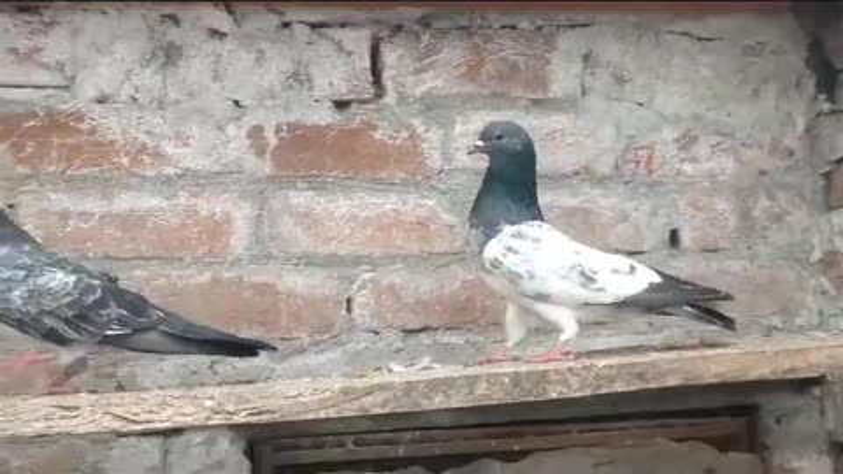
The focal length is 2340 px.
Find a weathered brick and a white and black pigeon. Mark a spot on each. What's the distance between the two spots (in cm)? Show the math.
Weathered brick: pixel (139, 223), depth ≈ 228.7 cm
White and black pigeon: pixel (555, 255), depth ≈ 213.3 cm
Difference across the image ≈ 39.9 cm
Depth difference = 228.7 - 213.3 = 15.4 cm
Distance = √(difference across the image² + depth difference²) = √(39.9² + 15.4²) = 42.8 cm
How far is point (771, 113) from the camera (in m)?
2.470
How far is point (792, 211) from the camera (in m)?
2.459
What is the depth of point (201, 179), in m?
2.315
